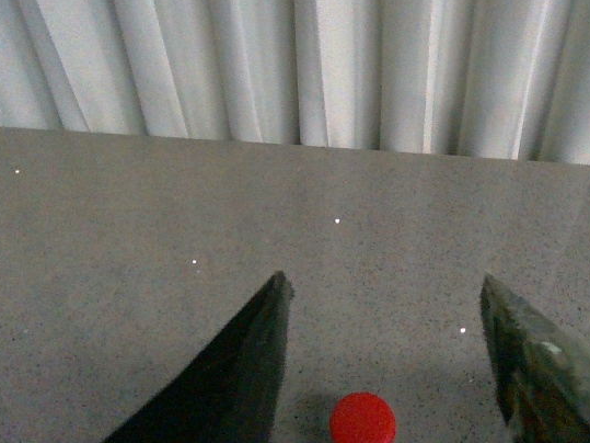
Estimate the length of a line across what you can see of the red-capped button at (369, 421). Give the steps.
Real size ≈ 3.7 cm
Opposite edges: (330, 421), (395, 421)
Apparent size = 395 - 330 = 65 px
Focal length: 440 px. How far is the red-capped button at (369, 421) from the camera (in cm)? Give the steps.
Depth = focal length · real size / apparent size = 440 · 3.7 / 65 = 25.0 cm
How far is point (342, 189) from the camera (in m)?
0.609
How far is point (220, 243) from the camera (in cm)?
50.3
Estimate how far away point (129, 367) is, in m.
0.361
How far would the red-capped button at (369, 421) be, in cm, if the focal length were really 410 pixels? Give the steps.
Depth = focal length · real size / apparent size = 410 · 3.7 / 65 = 23.3 cm
